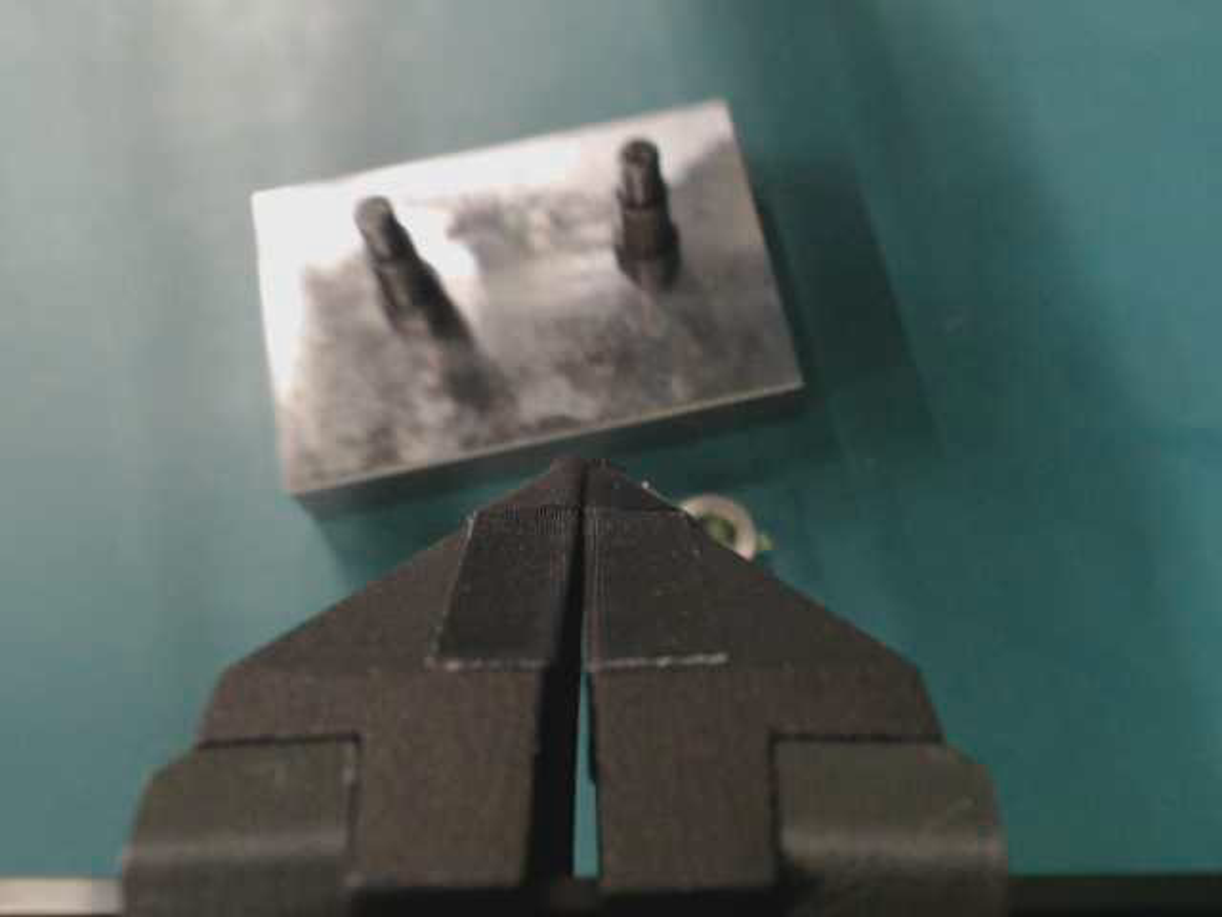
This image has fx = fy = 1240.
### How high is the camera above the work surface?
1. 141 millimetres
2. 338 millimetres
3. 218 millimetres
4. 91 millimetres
2.

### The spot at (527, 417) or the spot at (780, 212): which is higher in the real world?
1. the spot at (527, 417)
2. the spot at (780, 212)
1.

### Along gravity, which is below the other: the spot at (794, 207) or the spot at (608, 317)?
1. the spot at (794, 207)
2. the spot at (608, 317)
1.

